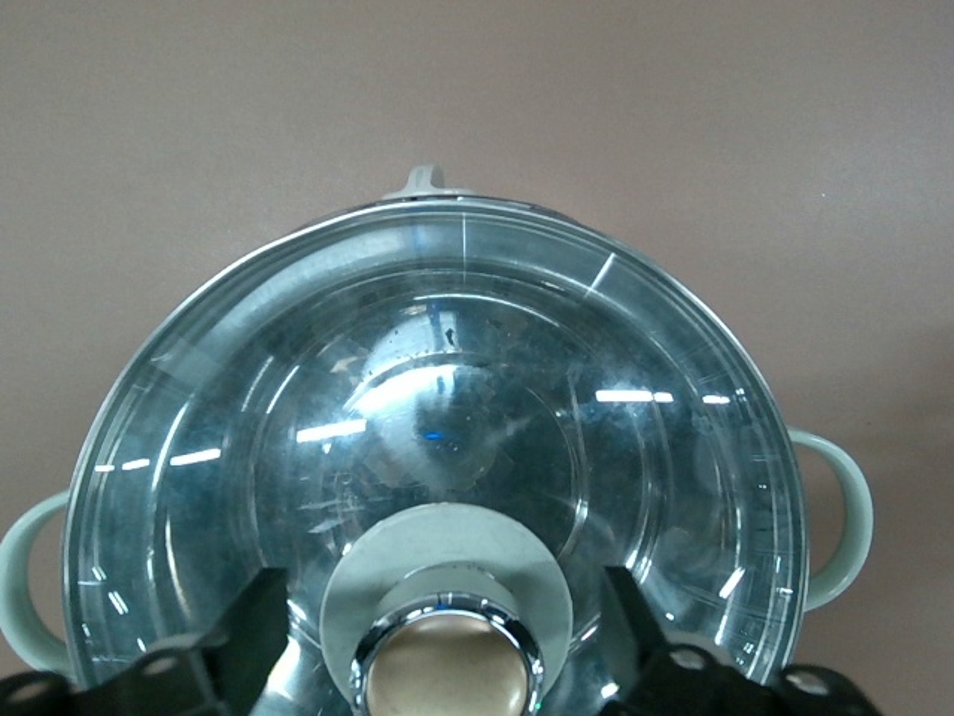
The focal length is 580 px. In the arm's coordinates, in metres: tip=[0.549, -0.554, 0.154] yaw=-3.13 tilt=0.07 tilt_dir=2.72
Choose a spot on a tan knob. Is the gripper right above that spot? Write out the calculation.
Tan knob: at (447, 679)
Going straight down, the gripper lands at: (445, 583)
Error right in the image ≈ 0.001 m
Error up in the image ≈ -0.011 m
Image right, in the arm's axes = (cos(yaw), sin(yaw)) = (cos(-3.13), sin(-3.13)) = (-1.000, -0.012)
Image up, in the arm's axes = (-sin(yaw), cos(yaw)) = (0.012, -1.000)
Move = error right × image right + error up × image up = 0.001 × (-1.000, -0.012) + (-0.011) × (0.012, -1.000) = (-0.001, 0.011) m
New position = tip + move = (0.549, -0.554) + (-0.001, 0.011) = (0.548, -0.543) m
Length of the move = √((-0.001)² + 0.011²) = 0.011 m
Lined up (within 0.02 m)? 0.011 < 0.02, so yes
